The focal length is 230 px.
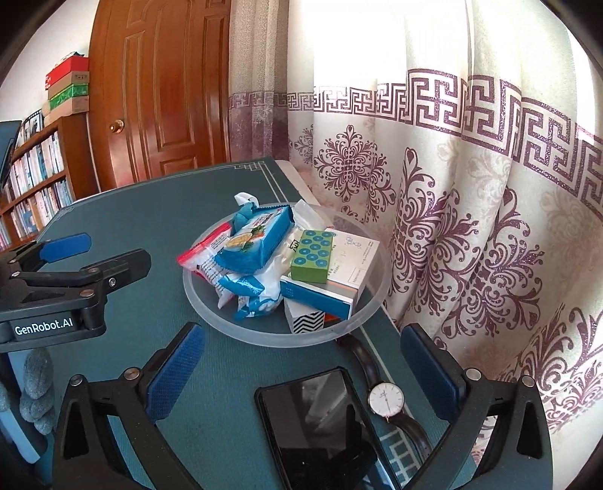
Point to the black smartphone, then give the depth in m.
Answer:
[316, 426], 0.134 m

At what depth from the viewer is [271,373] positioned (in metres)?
0.17

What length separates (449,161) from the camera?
0.456ft

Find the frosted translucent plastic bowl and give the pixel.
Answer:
[264, 331]

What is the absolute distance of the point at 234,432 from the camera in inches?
5.22

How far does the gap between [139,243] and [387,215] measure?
0.38 metres

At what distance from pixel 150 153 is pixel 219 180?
0.74 meters

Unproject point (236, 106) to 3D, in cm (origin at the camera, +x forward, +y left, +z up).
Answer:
(56.7, 19.5, 44.2)

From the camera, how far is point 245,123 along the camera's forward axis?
60.2cm

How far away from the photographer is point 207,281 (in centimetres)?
23.1

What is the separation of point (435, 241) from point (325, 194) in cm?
28.1

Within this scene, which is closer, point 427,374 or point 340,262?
point 427,374

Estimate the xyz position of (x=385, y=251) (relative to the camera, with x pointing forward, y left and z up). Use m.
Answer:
(0.254, -0.095, 0.005)

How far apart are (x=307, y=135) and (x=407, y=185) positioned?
1.430 feet

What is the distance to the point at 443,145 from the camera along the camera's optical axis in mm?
134

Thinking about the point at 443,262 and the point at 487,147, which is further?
the point at 443,262

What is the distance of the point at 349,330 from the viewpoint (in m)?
0.17

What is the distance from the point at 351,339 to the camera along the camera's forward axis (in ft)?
0.63

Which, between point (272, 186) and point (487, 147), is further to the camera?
point (272, 186)
